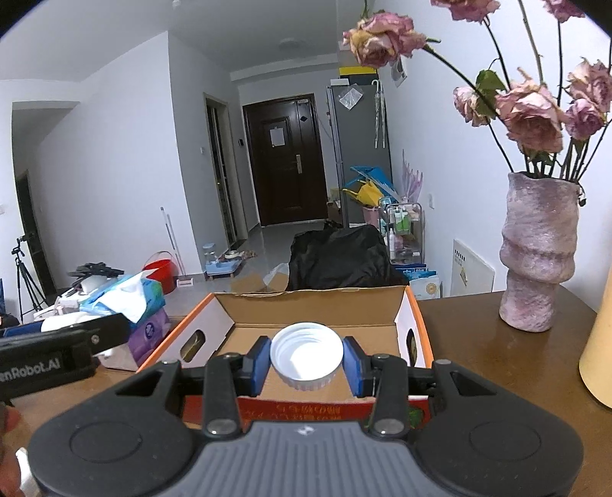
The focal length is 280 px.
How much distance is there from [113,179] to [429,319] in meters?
3.144

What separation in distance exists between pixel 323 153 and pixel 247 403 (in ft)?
14.746

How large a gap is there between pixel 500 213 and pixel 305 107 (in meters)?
4.015

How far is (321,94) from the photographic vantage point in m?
3.810

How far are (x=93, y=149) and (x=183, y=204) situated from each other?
137.2cm

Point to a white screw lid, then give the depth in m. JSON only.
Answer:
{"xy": [306, 354], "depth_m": 0.135}

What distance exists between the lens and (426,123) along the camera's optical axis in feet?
4.638

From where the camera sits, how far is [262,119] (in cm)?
405.1

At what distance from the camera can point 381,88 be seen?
90.50 inches

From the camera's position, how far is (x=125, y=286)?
1.335 ft

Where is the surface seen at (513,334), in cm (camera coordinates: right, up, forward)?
(32.5, -9.2, 35.6)

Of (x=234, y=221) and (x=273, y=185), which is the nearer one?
(x=234, y=221)

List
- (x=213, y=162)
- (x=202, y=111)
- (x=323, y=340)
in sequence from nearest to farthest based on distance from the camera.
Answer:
(x=323, y=340), (x=202, y=111), (x=213, y=162)

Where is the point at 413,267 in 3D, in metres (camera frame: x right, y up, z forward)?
(0.711, 0.056, 1.813)

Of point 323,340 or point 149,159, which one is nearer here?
point 323,340

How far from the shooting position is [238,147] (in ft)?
12.778

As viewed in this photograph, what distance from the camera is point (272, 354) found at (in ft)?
0.415

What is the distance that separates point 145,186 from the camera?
7.871ft
